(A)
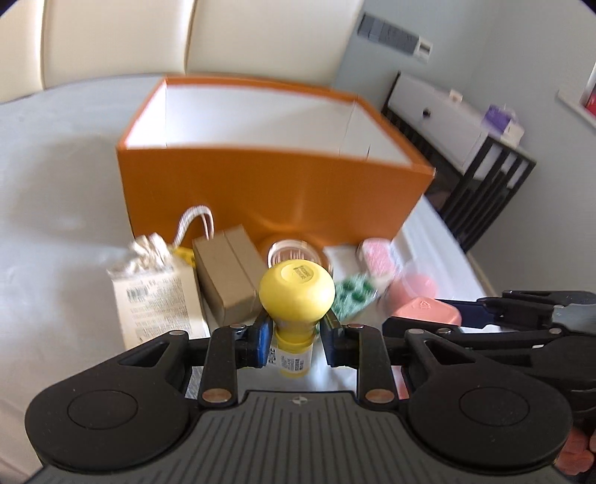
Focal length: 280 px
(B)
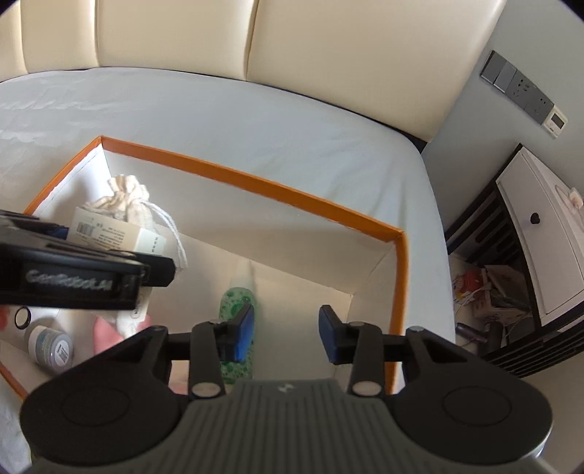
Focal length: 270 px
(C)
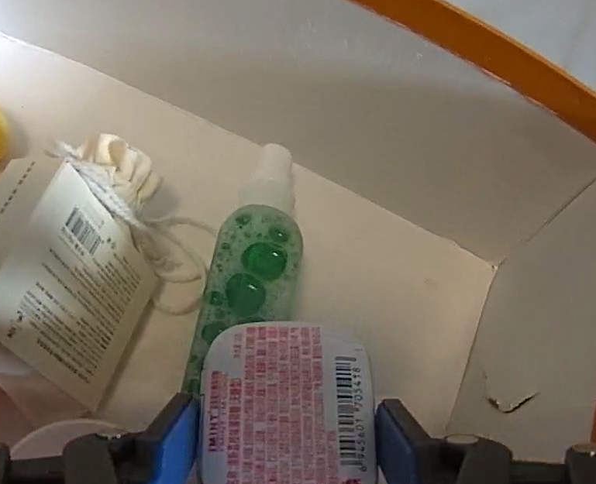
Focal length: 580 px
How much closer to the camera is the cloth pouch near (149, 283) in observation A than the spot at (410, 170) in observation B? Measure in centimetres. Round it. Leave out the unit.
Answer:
27
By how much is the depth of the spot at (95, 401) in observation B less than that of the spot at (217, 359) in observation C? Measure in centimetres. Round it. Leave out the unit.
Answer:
9
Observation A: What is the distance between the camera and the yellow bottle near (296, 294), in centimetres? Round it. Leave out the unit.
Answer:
12
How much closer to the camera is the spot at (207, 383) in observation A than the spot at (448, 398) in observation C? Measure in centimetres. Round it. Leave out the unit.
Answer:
16
